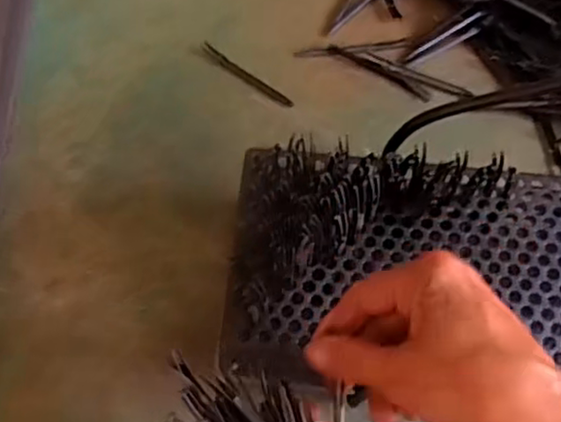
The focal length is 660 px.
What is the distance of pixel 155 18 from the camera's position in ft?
1.931

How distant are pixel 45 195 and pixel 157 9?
0.201 metres

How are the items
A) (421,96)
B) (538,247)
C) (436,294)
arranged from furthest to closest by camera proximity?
1. (421,96)
2. (538,247)
3. (436,294)

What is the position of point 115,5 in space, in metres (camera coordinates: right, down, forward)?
(-0.148, -0.181, 0.589)

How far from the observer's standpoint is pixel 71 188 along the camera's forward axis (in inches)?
20.14

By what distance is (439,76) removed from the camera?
566 mm

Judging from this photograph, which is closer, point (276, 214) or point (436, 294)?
point (436, 294)

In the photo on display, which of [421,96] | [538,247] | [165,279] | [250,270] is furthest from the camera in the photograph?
[421,96]

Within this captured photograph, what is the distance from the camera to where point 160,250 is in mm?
491

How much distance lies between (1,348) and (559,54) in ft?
1.649

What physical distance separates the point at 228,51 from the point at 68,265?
0.756 ft

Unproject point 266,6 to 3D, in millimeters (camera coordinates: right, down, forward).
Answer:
(-13, -180, 596)

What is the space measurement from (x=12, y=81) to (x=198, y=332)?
0.268 m

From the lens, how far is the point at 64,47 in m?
0.568

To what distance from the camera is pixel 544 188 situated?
542 mm

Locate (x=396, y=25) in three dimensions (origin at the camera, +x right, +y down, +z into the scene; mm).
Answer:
(99, -160, 589)

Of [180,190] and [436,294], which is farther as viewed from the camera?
[180,190]

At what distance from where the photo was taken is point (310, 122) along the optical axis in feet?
1.793

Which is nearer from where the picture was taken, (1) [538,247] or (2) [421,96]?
(1) [538,247]

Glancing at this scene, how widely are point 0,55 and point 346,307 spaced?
1.279 feet

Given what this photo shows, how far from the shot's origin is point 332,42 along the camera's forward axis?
582mm

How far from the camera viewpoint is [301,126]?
54.3cm

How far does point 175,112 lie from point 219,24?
0.320 feet
